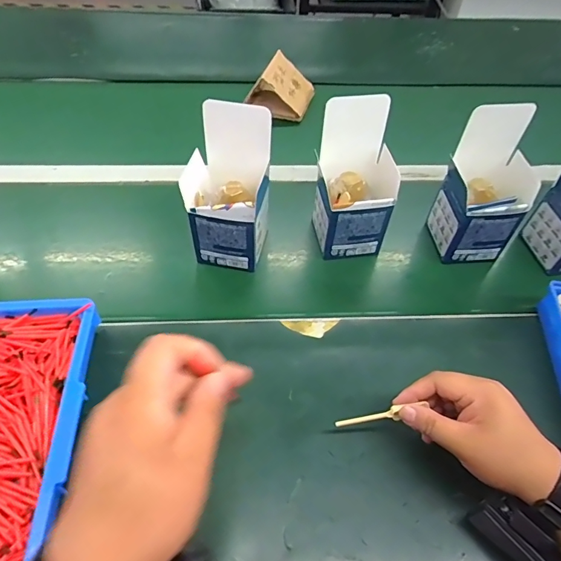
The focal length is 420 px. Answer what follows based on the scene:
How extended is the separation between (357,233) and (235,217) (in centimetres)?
16.0

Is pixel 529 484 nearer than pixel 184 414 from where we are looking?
No

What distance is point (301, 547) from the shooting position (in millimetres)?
372

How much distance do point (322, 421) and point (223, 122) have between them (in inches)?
13.71

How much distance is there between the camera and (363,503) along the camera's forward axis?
0.397 metres

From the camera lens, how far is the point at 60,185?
2.108ft

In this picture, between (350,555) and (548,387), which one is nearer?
(350,555)

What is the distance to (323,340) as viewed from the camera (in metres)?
0.500

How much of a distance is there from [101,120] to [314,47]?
46.4 cm

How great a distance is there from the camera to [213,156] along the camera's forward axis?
0.511 meters

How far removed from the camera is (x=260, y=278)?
0.569 metres

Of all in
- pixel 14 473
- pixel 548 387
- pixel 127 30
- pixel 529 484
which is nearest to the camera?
pixel 529 484

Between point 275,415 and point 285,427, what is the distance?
0.65 inches

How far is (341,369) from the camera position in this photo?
0.483 meters

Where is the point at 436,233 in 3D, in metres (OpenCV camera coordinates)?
(0.215, -0.065, 0.583)

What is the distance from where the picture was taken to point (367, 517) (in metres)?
0.389

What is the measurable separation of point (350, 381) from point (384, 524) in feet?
0.467

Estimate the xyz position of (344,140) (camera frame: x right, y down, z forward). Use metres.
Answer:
(0.077, -0.170, 0.513)

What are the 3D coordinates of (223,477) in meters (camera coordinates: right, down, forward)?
(-0.052, 0.181, 0.389)

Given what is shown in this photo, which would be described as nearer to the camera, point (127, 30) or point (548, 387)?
point (548, 387)

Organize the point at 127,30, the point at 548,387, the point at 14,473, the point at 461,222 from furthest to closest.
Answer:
1. the point at 127,30
2. the point at 461,222
3. the point at 548,387
4. the point at 14,473

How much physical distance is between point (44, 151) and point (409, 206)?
0.747 meters

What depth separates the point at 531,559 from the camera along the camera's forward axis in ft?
1.131
